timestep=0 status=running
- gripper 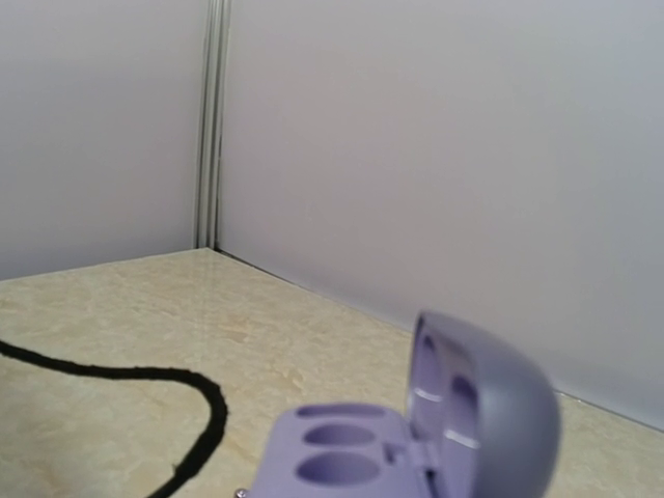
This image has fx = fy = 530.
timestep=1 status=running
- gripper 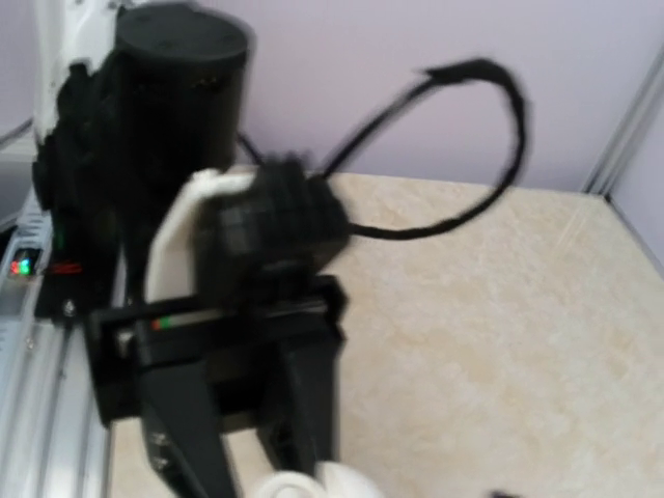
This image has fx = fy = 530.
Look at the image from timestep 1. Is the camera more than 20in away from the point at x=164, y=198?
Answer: No.
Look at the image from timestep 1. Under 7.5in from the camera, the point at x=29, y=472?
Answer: No.
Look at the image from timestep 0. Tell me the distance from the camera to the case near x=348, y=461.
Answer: ~3.3in.
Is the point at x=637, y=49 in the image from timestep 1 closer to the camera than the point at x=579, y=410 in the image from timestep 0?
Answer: No.
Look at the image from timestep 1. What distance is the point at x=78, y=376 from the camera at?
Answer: ~16.2in.
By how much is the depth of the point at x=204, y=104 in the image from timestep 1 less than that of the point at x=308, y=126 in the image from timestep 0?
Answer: 24.8in.
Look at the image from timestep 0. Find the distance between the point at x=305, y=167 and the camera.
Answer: ~33.1in.
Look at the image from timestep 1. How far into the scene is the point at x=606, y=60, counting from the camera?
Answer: ~28.0in.
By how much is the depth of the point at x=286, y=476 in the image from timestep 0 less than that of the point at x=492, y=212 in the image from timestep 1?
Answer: 25.2in.
